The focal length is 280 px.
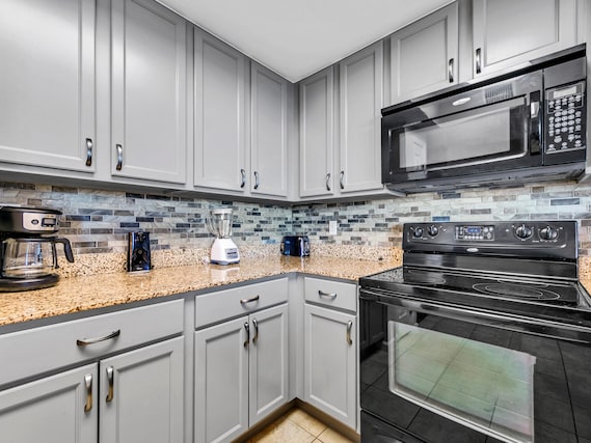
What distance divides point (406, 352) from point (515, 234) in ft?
2.77

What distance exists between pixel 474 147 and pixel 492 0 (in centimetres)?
71

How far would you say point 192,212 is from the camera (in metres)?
1.95

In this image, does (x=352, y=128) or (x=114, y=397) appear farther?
(x=352, y=128)

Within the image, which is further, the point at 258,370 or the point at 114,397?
the point at 258,370

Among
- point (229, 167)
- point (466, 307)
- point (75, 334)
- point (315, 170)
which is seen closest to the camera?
point (75, 334)

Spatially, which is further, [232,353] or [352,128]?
[352,128]

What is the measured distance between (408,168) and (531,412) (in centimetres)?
117

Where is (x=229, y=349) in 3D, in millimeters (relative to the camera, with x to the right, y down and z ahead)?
(-330, 631, 1400)

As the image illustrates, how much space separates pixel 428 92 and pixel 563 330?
1260 millimetres

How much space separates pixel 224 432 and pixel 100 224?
4.10 feet

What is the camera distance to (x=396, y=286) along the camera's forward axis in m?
1.30

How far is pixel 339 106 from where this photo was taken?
202cm

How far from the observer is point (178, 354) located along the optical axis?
1202 millimetres

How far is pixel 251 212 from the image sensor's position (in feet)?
7.70

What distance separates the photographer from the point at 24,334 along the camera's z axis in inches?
32.7

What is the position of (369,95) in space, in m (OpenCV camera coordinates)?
(0.48, -0.82, 1.86)

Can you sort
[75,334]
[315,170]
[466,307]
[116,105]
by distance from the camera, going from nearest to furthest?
[75,334], [466,307], [116,105], [315,170]

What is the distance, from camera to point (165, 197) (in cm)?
181

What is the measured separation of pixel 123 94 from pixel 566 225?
2.22 metres

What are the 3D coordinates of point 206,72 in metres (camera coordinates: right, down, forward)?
(-0.54, -0.90, 1.71)

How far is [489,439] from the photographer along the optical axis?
1.05 m

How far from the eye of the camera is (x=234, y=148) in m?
1.86
